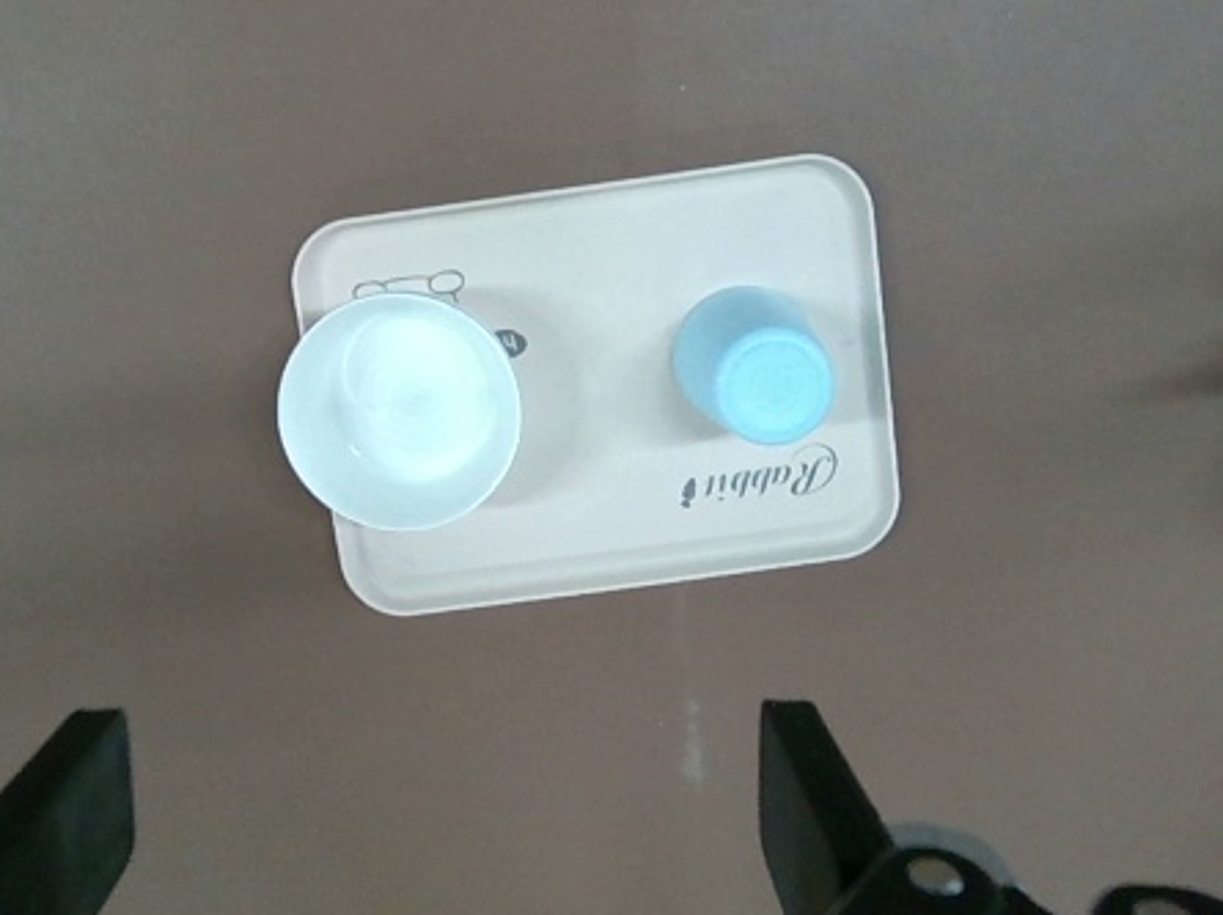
Any idea how wide the white bowl at pixel x=402, y=394 is (centimetres)? 12.0 centimetres
Estimate the camera's range to the tray at pixel x=622, y=495. [centimetres] 58.3 centimetres
The white bowl at pixel x=402, y=394 is how far from the camera (centimetres)? 55.9 centimetres
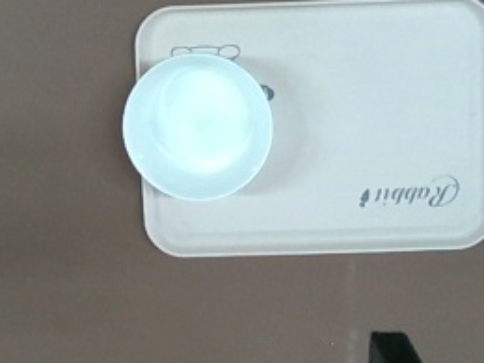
Estimate the camera's range to the white bowl at pixel x=196, y=127. [centimetres] 61.2 centimetres
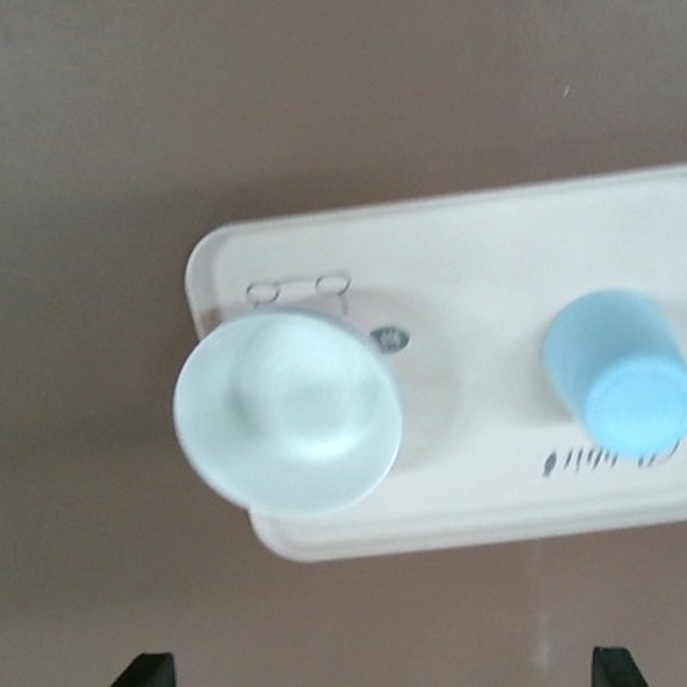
Estimate the camera's range to the light blue cup at pixel x=617, y=370. [centimetres] 32.8 centimetres
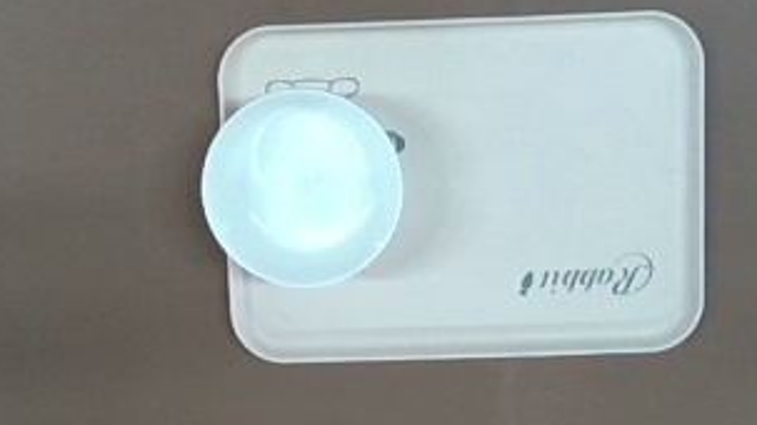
Estimate the camera's range to the white bowl at pixel x=301, y=183. [centimetres] 61.2 centimetres
